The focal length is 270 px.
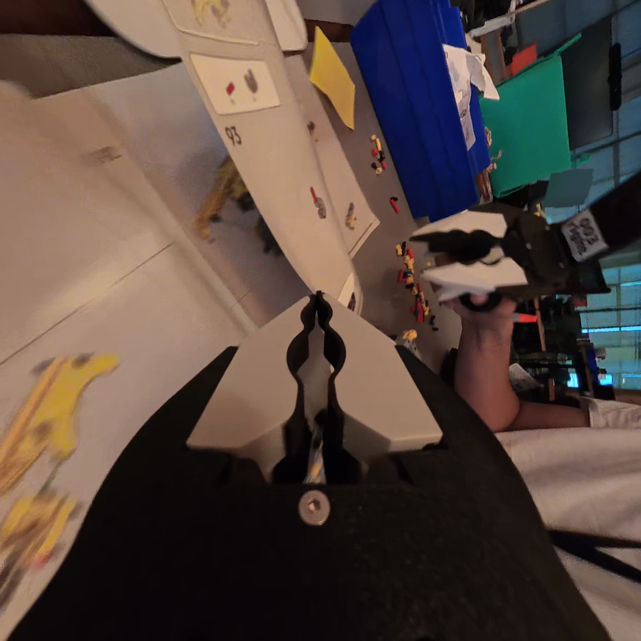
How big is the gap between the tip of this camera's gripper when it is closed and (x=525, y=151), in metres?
1.399

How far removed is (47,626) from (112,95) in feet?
0.682

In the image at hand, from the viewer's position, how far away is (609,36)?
13.090 ft

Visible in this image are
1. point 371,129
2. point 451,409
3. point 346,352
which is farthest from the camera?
point 371,129

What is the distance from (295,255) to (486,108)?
1.388 meters

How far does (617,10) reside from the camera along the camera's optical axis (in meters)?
4.128

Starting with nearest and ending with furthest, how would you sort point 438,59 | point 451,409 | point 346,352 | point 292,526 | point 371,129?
1. point 292,526
2. point 451,409
3. point 346,352
4. point 438,59
5. point 371,129

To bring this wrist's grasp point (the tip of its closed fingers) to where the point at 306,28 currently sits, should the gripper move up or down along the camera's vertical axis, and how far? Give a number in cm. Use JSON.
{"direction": "up", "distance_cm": 30.4}

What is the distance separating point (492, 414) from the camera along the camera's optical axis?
1.437ft

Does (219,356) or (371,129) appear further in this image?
(371,129)

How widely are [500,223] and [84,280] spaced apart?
309 millimetres

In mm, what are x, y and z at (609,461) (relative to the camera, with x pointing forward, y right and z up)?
(352, 379, -185)

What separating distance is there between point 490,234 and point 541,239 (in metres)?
0.060

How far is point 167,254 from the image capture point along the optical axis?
14.5 cm

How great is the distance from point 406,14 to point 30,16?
373 mm

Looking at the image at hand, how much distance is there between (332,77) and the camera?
317 mm

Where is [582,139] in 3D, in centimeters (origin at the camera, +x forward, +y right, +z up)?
(467.5, 455.9, 314.9)

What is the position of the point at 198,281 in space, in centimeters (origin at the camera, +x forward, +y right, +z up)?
(15.7, -7.1, 2.3)

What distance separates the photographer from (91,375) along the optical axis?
0.122 metres

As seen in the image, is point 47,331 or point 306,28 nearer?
point 47,331

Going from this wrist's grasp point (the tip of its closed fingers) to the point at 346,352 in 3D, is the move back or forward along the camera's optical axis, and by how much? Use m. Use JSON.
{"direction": "back", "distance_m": 0.059}

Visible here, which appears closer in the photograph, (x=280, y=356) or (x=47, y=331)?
(x=280, y=356)

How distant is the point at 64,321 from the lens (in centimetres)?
11.6

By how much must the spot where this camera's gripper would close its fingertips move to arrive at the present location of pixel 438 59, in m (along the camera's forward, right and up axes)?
(0.173, 0.143, 0.302)

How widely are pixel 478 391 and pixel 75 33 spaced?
1.789 ft

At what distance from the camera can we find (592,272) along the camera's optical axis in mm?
1479

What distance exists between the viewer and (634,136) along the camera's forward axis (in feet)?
15.248
